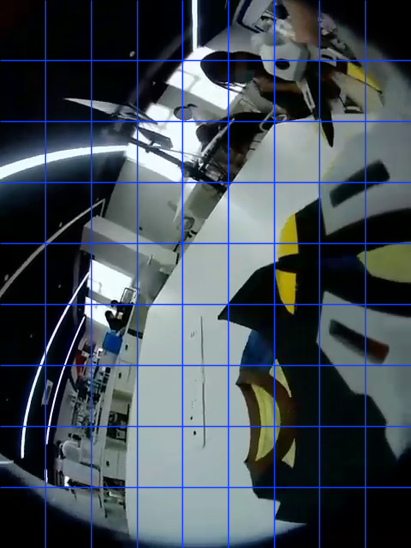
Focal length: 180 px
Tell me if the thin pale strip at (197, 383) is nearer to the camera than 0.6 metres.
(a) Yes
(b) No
(a) Yes
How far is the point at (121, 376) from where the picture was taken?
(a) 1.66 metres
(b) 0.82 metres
(a) 1.66 metres
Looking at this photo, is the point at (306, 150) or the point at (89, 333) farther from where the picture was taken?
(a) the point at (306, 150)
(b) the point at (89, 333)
(b) the point at (89, 333)
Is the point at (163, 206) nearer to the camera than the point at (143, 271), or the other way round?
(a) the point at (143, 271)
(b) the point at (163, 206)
(a) the point at (143, 271)
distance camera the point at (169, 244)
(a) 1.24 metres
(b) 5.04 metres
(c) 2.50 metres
(b) 5.04 metres
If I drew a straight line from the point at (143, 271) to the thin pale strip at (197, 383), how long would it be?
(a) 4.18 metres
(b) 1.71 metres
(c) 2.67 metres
(c) 2.67 metres
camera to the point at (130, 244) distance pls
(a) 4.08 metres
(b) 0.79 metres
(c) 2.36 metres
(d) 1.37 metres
(a) 4.08 metres
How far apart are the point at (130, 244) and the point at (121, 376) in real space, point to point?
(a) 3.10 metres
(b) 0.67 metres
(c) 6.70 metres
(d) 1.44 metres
(a) 3.10 metres
